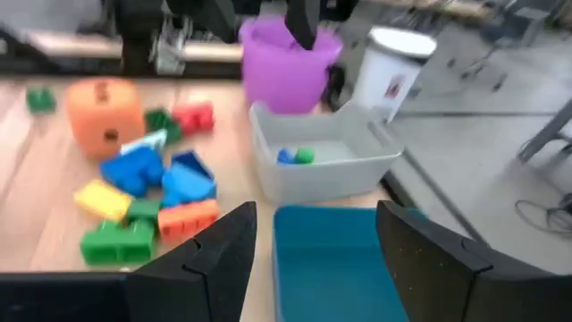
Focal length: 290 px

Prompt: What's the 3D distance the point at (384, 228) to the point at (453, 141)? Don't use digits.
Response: two hundred fifty centimetres

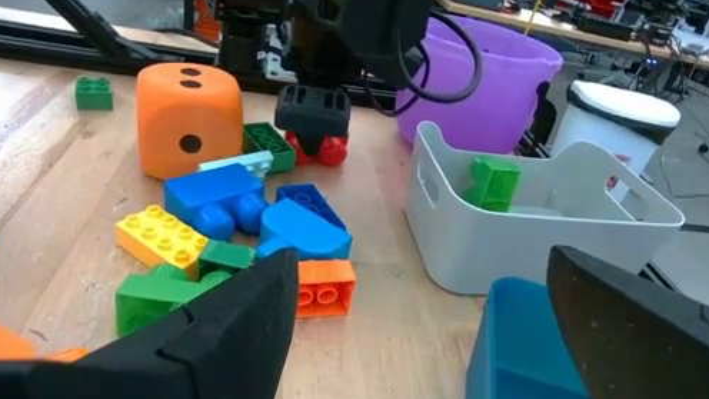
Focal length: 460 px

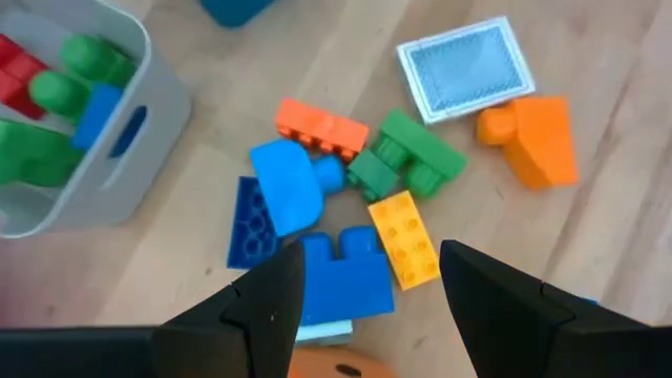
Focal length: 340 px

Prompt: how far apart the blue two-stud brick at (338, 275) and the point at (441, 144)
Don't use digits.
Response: eleven centimetres

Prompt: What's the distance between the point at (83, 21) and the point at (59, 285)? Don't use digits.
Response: nineteen centimetres

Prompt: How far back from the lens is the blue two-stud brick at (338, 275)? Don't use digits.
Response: twenty-two centimetres

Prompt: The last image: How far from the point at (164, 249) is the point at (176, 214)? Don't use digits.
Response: three centimetres

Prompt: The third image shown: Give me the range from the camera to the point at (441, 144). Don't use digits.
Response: twenty-three centimetres

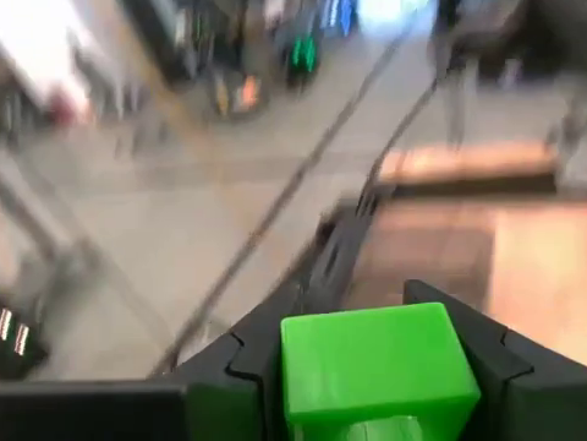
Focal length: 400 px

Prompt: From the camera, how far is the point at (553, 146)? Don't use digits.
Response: sixty-three centimetres

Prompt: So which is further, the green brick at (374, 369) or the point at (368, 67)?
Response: the point at (368, 67)

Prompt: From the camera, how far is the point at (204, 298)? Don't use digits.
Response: two hundred five centimetres

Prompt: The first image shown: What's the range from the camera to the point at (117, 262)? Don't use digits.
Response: twenty-nine centimetres

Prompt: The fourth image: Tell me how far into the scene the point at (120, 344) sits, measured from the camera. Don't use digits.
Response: one hundred ninety-seven centimetres

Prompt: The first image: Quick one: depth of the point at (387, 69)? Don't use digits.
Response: one hundred ninety centimetres

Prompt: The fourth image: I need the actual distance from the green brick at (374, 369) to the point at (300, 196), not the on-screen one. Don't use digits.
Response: two hundred fifty-one centimetres

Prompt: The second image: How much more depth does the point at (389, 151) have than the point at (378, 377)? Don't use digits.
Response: twenty-five centimetres

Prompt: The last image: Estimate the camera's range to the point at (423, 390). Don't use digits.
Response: six centimetres

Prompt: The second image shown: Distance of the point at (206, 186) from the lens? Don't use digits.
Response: thirty-five centimetres

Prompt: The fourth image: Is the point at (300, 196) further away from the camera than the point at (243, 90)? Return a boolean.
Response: false

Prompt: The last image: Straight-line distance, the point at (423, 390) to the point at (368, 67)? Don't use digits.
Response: four hundred fifty centimetres

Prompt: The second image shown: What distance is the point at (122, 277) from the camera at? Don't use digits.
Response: thirty centimetres

